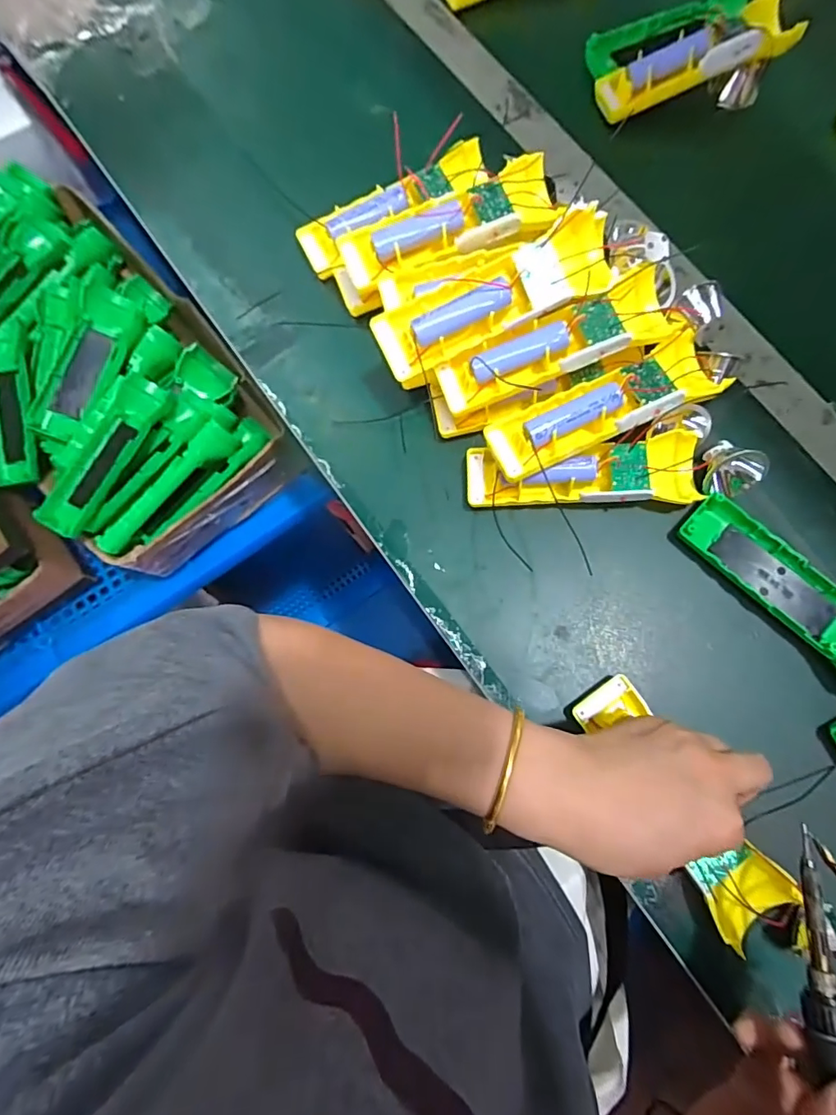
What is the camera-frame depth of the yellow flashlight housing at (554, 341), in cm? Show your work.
Edges: (446, 404), (659, 301)
Actual size across the line of sight ≈ 16.1 cm
Size in the image = √((659 - 446)² + (404 - 301)²) = 237 px
Focal length ≈ 510 px
Distance = focal length × actual size / size in the image = 510 × 16.1 / 237 = 34.6 cm
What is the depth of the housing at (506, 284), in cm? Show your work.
Edges: (376, 344), (606, 222)
Actual size across the line of sight ≈ 17.3 cm
Size in the image = √((606 - 376)² + (344 - 222)²) = 260 px
Distance = focal length × actual size / size in the image = 510 × 17.3 / 260 = 33.9 cm
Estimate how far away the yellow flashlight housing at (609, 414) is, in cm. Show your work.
Edges: (493, 459), (709, 357)
Actual size across the line of sight ≈ 16.2 cm
Size in the image = √((709 - 493)² + (459 - 357)²) = 239 px
Distance = focal length × actual size / size in the image = 510 × 16.2 / 239 = 34.6 cm
